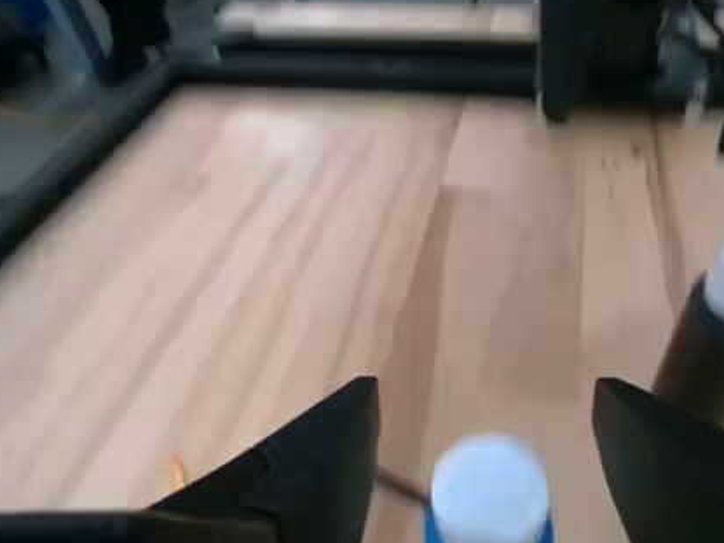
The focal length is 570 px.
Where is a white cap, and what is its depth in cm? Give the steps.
Location: (491, 501)
Endpoints: (431, 504), (548, 504)
Size in pixels = 548 - 431 = 117 px
Real size ≈ 2.7 cm
Distance = focal length × real size / size in pixels = 570 × 2.7 / 117 = 13.2 cm
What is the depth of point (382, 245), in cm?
33.5
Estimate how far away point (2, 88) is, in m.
2.32
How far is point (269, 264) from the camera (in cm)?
32.8
